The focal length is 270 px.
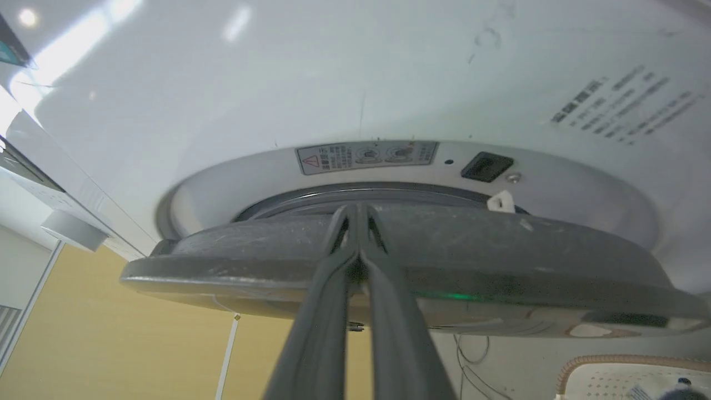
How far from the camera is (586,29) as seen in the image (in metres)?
0.075

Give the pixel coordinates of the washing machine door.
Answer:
(499,261)

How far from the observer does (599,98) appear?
95mm

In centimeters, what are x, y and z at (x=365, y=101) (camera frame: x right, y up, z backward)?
(0.4, 3.6, -10.2)

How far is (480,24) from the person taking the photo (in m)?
0.076

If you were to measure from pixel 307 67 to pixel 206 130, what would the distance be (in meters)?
0.060

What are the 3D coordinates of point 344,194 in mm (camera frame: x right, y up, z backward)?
(-7, 2, -195)

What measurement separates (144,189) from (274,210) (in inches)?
3.38

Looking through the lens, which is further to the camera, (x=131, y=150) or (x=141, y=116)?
(x=131, y=150)

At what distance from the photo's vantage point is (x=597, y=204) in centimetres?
18.1

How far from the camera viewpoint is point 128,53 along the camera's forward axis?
89 millimetres

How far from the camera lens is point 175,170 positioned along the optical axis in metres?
0.151

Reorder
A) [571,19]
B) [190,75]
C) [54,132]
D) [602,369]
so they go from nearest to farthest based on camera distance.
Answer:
[571,19] → [190,75] → [54,132] → [602,369]

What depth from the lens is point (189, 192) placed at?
199mm

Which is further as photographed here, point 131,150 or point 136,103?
point 131,150

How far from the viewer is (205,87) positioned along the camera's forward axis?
0.329 feet

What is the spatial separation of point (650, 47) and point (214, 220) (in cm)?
27.9

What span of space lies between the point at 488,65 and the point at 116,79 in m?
0.133
